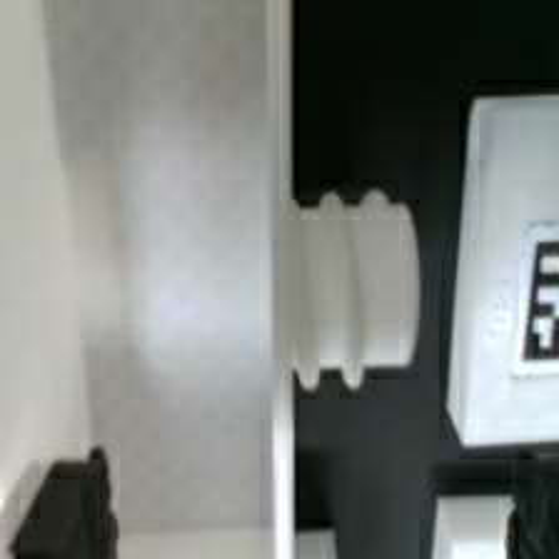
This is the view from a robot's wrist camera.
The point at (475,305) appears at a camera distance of 4 in.
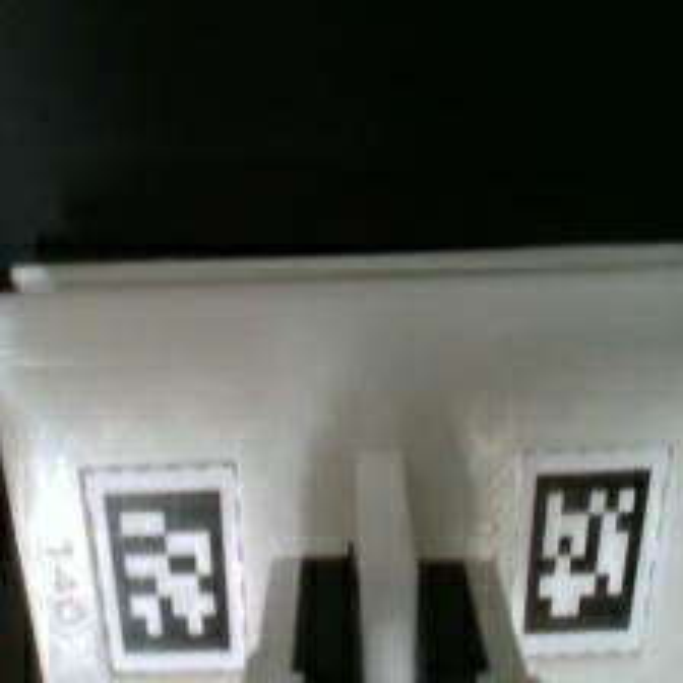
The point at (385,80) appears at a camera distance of 4 in.
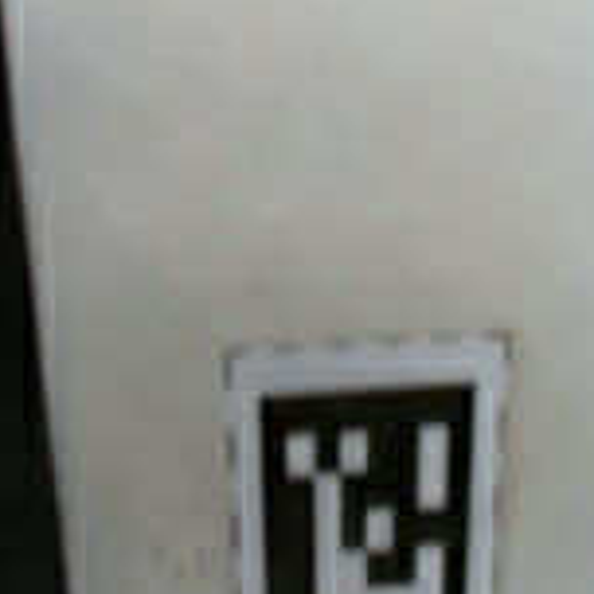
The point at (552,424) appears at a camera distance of 2 in.
